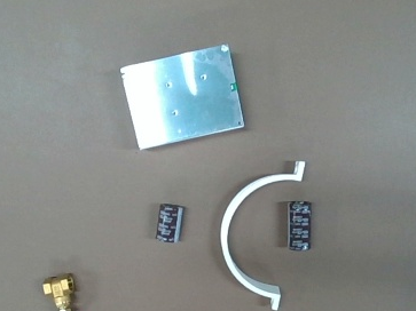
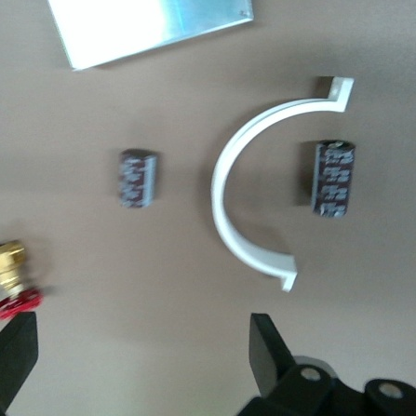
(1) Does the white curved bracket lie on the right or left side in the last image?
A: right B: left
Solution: A
